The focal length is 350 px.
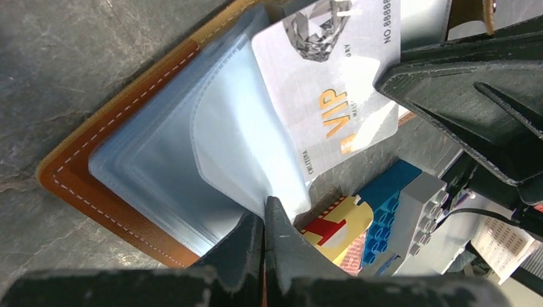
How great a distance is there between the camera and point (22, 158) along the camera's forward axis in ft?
0.289

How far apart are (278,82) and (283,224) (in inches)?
1.91

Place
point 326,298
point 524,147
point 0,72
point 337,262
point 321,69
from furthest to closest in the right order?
point 337,262, point 524,147, point 321,69, point 0,72, point 326,298

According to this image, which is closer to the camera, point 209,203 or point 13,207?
point 13,207

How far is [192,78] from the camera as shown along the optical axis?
0.339 feet

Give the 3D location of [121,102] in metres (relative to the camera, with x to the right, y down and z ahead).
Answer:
(-0.042, -0.014, 0.096)

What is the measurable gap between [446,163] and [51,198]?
0.377 meters

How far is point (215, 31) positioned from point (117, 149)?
0.149ft

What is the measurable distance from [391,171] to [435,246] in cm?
38.6

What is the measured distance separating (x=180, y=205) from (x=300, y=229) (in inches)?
4.31

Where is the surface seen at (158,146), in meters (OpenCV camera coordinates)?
(-0.034, -0.002, 0.104)

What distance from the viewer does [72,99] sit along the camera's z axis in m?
0.090

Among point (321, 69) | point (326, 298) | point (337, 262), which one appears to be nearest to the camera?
point (326, 298)

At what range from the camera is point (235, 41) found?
0.106 metres

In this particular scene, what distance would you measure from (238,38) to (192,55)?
0.015 metres

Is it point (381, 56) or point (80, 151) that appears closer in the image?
point (80, 151)

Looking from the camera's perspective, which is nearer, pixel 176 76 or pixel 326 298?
pixel 326 298

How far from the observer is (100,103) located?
0.095 m

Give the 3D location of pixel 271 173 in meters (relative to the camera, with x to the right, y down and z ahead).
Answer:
(0.000, 0.008, 0.145)

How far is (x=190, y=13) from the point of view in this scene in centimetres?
10.1

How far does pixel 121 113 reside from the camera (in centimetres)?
9.6

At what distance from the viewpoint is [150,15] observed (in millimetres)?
93

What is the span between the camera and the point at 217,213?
131 mm
